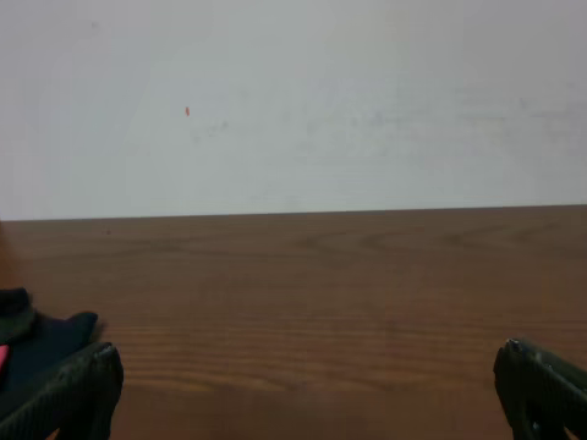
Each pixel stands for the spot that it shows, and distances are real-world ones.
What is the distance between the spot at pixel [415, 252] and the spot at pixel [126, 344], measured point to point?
351 millimeters.
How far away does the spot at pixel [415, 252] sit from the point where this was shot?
510 millimeters.
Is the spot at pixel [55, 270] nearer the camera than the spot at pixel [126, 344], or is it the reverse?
The spot at pixel [126, 344].
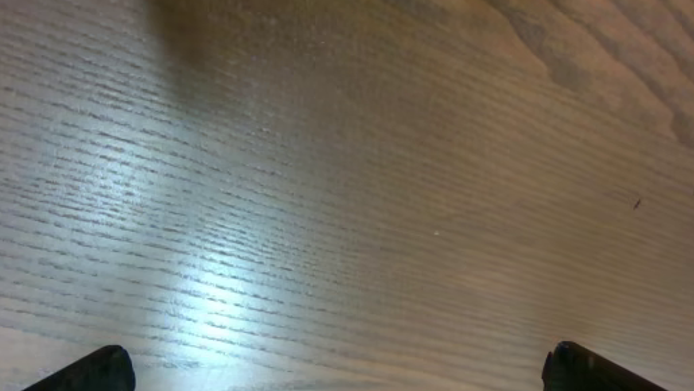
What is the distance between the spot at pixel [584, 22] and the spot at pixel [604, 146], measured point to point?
63 millimeters.
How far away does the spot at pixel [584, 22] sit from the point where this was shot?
185 millimeters.
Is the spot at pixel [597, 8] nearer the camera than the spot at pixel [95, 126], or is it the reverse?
The spot at pixel [95, 126].
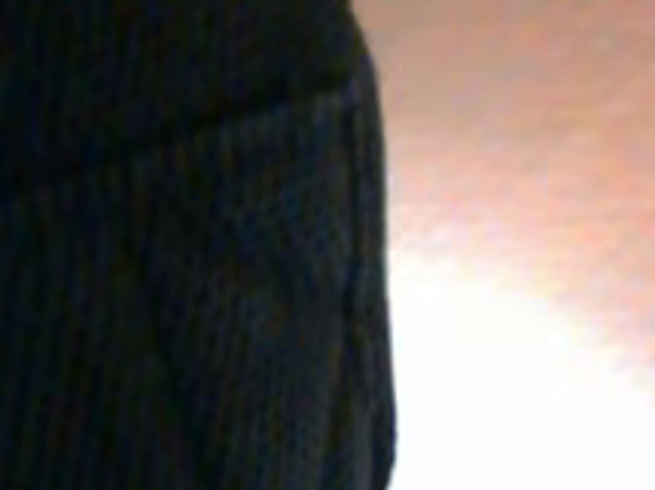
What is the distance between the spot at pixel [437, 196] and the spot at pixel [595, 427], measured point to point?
45 millimeters.
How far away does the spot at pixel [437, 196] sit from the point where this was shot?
136 millimeters.
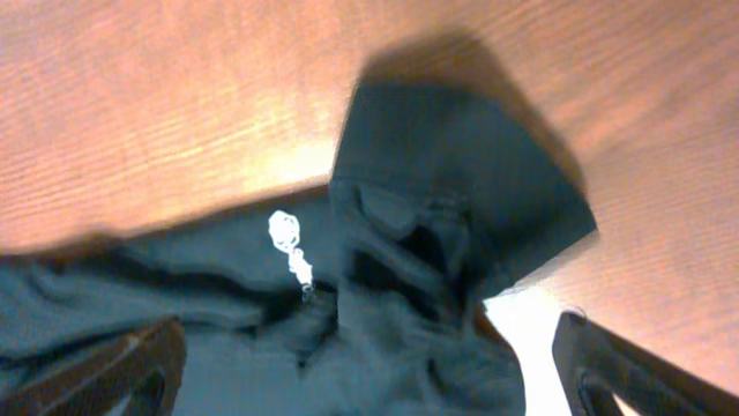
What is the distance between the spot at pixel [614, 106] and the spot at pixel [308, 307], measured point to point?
253 millimeters.
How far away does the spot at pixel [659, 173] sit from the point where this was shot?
232 millimeters.
